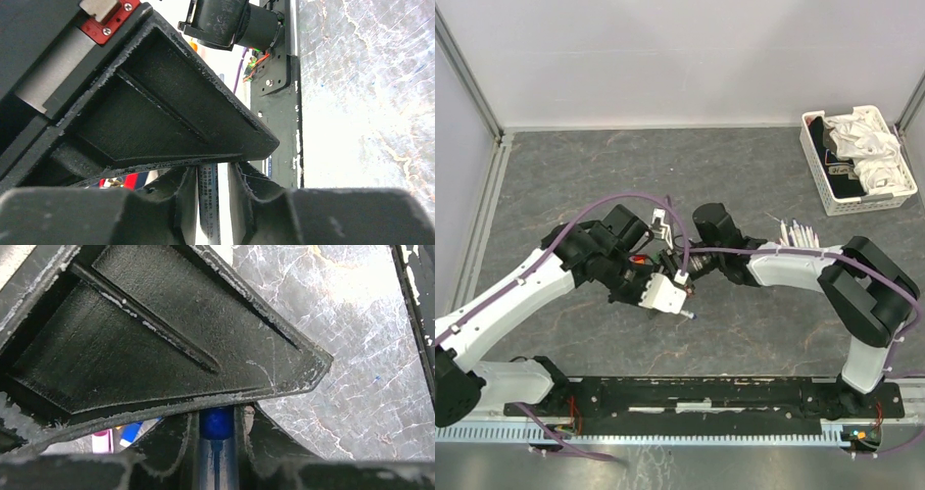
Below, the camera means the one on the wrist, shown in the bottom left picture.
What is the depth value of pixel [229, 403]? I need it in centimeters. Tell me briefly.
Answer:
The camera sees pixel [229, 403] at a depth of 10.5 centimeters.
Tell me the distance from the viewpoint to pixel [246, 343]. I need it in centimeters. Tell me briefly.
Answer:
The camera sees pixel [246, 343] at a depth of 10.5 centimeters.
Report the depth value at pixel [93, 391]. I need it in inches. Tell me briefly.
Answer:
In camera coordinates, pixel [93, 391] has a depth of 3.9 inches.
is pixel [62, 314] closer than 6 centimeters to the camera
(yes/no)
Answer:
No.
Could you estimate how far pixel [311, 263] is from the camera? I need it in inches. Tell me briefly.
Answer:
The z-distance from the camera to pixel [311, 263] is 10.1 inches.
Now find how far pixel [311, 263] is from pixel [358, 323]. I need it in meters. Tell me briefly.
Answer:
Taking depth into account, pixel [358, 323] and pixel [311, 263] are 0.060 meters apart.
